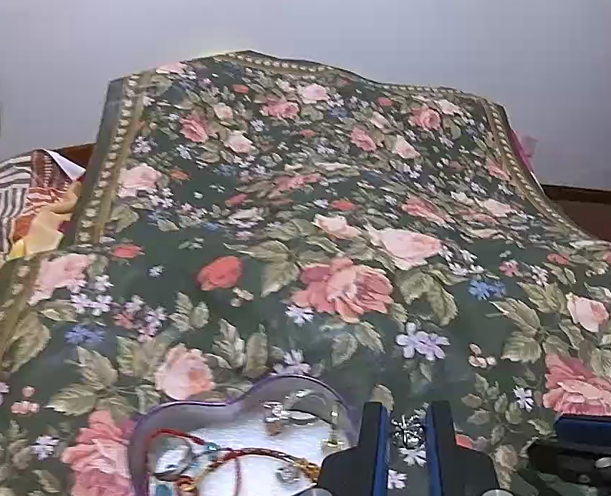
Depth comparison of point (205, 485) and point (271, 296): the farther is point (271, 296).
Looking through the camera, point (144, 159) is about 533 millimeters away.
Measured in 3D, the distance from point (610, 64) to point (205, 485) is 2099 millimeters.
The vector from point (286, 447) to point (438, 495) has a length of 113 millimeters.
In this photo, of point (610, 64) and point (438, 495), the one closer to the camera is point (438, 495).
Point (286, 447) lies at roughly 175 millimeters from the camera.
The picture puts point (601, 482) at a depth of 123 millimeters.
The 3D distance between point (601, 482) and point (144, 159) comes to 559 millimeters.
